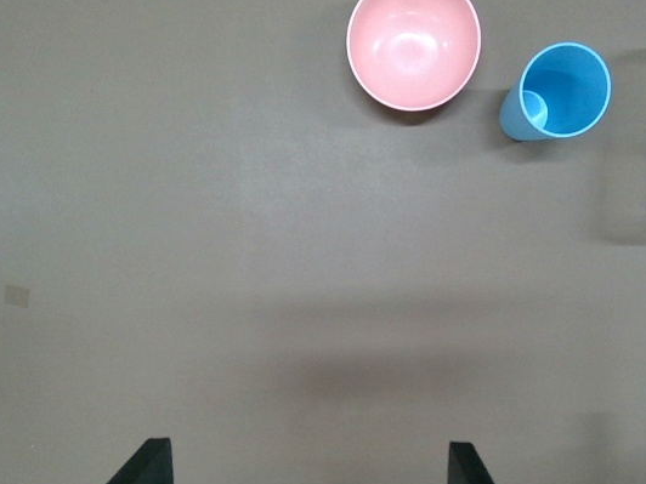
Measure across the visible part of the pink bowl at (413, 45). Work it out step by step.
Actual size ≈ 13.5 cm
Edge pixels: (347, 50), (480, 50)
Size in pixels = 480 - 347 = 133 px
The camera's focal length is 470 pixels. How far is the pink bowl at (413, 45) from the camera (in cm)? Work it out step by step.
Distance from the camera = focal length * actual size / size in pixels = 470 * 13.5 / 133 = 47.7 cm
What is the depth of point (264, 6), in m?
0.520
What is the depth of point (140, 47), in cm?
52.7
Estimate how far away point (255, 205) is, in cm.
54.7
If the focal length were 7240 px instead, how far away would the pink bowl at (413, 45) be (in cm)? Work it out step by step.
Distance from the camera = focal length * actual size / size in pixels = 7240 * 13.5 / 133 = 734.9 cm
